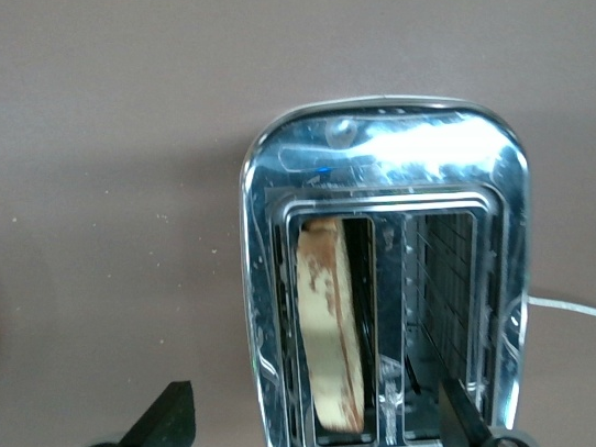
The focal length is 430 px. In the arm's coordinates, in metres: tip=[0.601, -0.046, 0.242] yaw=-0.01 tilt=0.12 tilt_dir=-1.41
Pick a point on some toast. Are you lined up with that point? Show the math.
Toast: pixel (326, 332)
Spot straight below the gripper: (320, 323)
Offset right in the image ≈ 0.003 m
Offset up in the image ≈ -0.005 m
Image right, in the arm's axes = (cos(yaw), sin(yaw)) = (cos(-0.01), sin(-0.01)) = (1.000, -0.010)
Image up, in the arm's axes = (-sin(yaw), cos(yaw)) = (0.010, 1.000)
Move = offset right × image right + offset up × image up = 0.003 × (1.000, -0.010) + (-0.005) × (0.010, 1.000) = (0.003, -0.005) m
New position = tip + move = (0.601, -0.046) + (0.003, -0.005) = (0.604, -0.051) m
Length of the move = √(0.003² + (-0.005)²) = 0.006 m
Lined up (within 0.02 m)? 0.006 < 0.02, so yes
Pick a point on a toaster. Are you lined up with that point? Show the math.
Toaster: pixel (496, 244)
Spot straight below the gripper: (320, 323)
Offset right in the image ≈ 0.093 m
Offset up in the image ≈ 0.039 m
Image right, in the arm's axes = (cos(yaw), sin(yaw)) = (cos(-0.01), sin(-0.01)) = (1.000, -0.010)
Image up, in the arm's axes = (-sin(yaw), cos(yaw)) = (0.010, 1.000)
Move = offset right × image right + offset up × image up = 0.093 × (1.000, -0.010) + 0.039 × (0.010, 1.000) = (0.093, 0.038) m
New position = tip + move = (0.601, -0.046) + (0.093, 0.038) = (0.694, -0.008) m
Length of the move = √(0.093² + 0.038²) = 0.100 m
Lined up (within 0.02 m)? 0.100 ≥ 0.02, so no
